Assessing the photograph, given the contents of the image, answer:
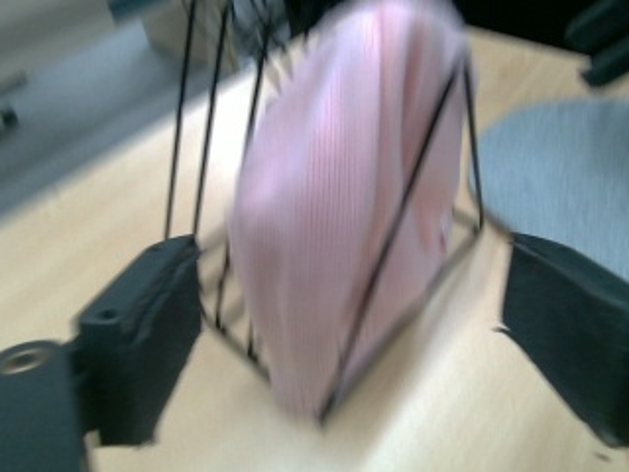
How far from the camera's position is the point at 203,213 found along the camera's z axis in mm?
366

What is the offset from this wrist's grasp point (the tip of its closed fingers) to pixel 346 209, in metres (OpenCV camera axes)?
(0.003, -0.017, 0.031)

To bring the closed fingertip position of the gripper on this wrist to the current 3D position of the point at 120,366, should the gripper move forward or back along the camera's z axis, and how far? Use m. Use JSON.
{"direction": "back", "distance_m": 0.051}

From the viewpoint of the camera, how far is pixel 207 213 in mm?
366

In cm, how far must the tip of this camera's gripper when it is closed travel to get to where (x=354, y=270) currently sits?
5.8

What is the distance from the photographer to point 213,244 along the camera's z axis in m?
0.342

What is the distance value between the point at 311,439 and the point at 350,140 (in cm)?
18.2

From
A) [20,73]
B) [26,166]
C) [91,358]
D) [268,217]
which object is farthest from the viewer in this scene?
[26,166]

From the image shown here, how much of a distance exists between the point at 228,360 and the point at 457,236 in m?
0.191

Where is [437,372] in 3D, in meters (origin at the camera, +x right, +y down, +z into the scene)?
(0.075, 0.084, 0.263)

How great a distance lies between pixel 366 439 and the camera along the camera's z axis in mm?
241

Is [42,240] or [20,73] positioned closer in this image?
[42,240]

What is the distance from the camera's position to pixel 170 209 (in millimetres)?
368

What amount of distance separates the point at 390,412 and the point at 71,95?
1.836 meters

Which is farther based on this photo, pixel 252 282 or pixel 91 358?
pixel 252 282

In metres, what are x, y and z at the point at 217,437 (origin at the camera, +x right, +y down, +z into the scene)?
(-0.057, 0.117, 0.247)

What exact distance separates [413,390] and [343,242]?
14.7 cm

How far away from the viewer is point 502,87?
1.497ft

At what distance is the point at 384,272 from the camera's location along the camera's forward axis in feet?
0.679

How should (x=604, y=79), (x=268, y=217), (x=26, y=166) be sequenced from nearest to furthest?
(x=268, y=217)
(x=604, y=79)
(x=26, y=166)

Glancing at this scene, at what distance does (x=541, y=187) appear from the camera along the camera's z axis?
35.1cm

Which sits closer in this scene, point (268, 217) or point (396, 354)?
point (268, 217)

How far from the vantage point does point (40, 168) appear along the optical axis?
1.371 m

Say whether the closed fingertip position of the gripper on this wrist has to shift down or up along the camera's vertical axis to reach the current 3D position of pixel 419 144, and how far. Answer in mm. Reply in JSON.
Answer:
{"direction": "up", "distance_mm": 43}

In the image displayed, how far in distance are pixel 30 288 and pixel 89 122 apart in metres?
1.407

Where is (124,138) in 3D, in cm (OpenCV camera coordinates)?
(-65.0, -33.3, 144.5)

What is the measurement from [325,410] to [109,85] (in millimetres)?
1799
